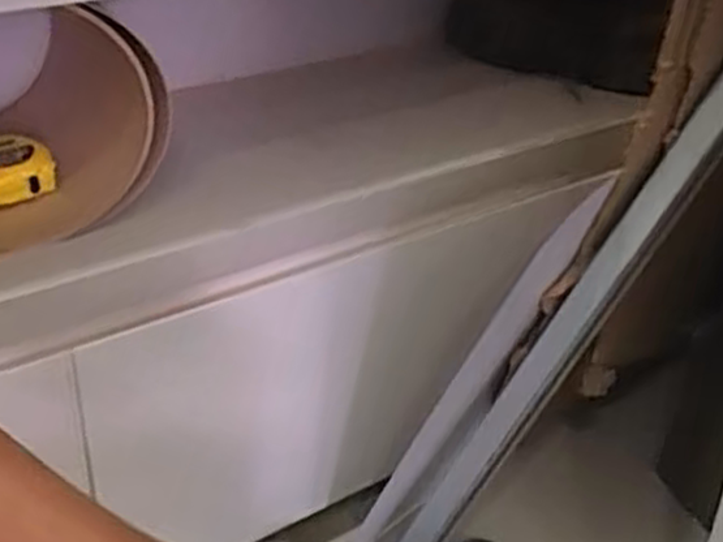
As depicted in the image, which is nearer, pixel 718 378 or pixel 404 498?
pixel 404 498

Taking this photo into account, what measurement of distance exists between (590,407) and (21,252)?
2.383ft

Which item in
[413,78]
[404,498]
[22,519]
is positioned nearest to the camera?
[22,519]

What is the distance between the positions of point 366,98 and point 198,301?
34.3 centimetres

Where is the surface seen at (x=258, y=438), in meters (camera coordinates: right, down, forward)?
(-0.087, 0.142, 0.809)

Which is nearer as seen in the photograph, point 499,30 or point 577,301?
point 577,301

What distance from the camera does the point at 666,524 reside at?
3.422ft

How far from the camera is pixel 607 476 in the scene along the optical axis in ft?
3.647

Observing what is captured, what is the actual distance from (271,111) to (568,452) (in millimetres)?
543

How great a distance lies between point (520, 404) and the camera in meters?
0.878

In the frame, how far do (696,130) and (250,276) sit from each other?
0.374 meters

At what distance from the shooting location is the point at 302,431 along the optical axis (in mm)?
821

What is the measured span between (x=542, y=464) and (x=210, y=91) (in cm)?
57.6

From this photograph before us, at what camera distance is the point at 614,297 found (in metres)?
0.818

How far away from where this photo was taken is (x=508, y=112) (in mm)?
1021

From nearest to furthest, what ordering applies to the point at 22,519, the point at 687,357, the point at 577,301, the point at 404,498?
1. the point at 22,519
2. the point at 577,301
3. the point at 404,498
4. the point at 687,357

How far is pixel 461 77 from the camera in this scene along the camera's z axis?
106.7cm

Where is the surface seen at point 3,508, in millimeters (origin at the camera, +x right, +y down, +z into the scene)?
(-122, 81, 327)

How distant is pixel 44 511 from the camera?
33.2 cm

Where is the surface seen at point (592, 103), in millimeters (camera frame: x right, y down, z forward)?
(251, -182, 1022)

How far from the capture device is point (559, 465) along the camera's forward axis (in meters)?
1.131

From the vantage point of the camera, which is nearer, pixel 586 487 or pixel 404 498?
pixel 404 498

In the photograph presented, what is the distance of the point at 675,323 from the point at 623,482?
0.654 feet
